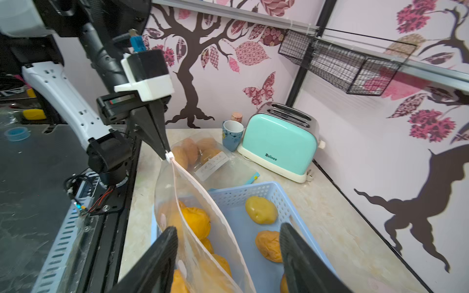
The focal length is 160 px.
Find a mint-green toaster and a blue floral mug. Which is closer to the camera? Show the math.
Mint-green toaster: at (279, 143), depth ≈ 56.6 cm
Blue floral mug: at (233, 128), depth ≈ 66.3 cm
Depths: 56.6 < 66.3
Closer: mint-green toaster
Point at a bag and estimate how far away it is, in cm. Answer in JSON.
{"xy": [212, 170], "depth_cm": 52.8}
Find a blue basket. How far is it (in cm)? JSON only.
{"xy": [266, 271], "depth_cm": 37.5}
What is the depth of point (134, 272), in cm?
6.1
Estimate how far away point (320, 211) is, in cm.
52.9
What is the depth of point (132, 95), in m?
0.232
